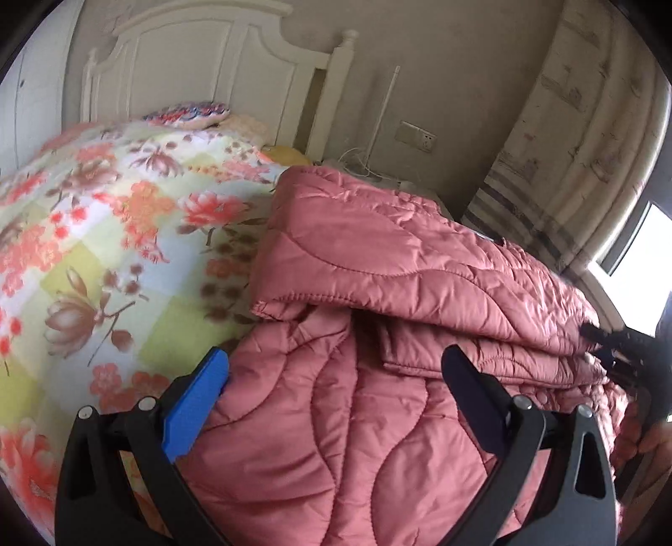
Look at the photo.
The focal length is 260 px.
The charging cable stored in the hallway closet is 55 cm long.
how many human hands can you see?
One hand is visible.

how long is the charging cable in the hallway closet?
It is 55 cm long.

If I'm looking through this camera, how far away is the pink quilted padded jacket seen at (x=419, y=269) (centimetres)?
15.6

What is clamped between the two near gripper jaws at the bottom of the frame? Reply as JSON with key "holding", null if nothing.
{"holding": null}

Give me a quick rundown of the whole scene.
A bedroom with a white headboard and a bed covered in floral bedding, with a folded pink quilted item in front of the open gripper. A second black tool is held by a hand at the right edge. A patterned curtain and a bright window are on the right, with a grey wall behind.

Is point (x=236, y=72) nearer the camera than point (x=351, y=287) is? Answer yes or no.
no

